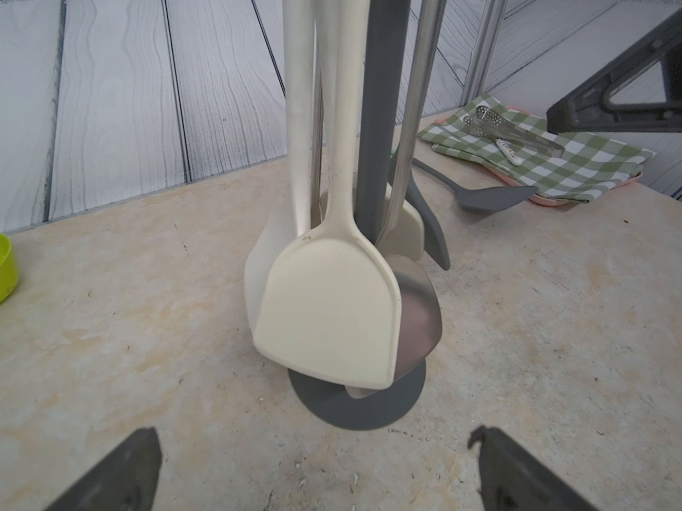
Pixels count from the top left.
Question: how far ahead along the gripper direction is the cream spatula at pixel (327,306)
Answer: ~4.1in

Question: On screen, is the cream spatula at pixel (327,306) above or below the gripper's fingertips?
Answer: Above

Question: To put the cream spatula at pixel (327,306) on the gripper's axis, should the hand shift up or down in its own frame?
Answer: Down

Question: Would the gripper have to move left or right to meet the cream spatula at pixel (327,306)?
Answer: Right

